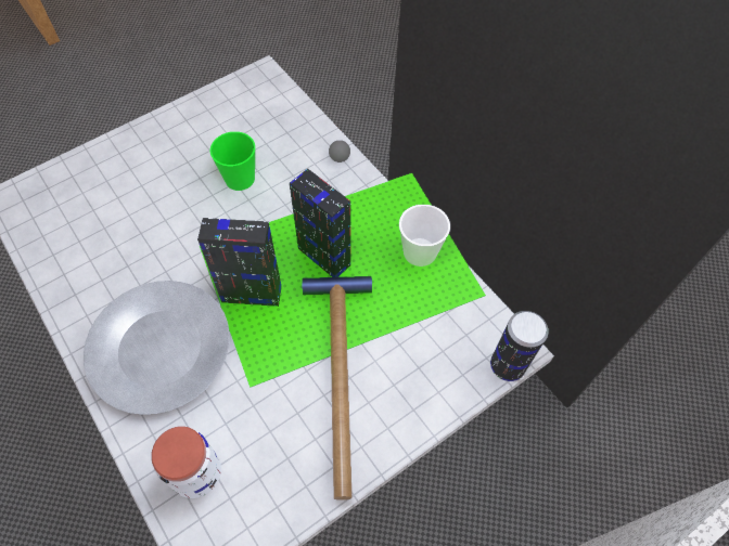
Question: Distance of the hammer at x=340, y=371 from camera < 200 centimetres? (Y/N)
Answer: Y

Question: Distance of the jar at x=186, y=462 from camera < 52 centimetres? (Y/N)
Answer: N

Question: Distance of the ball at x=340, y=151 from camera < 270 centimetres? (Y/N)
Answer: Y

Question: Distance of the spot at pixel x=188, y=502 from camera < 40 centimetres? (Y/N)
Answer: N

Question: Distance of the plate at x=156, y=347 from camera < 69 centimetres? (Y/N)
Answer: N

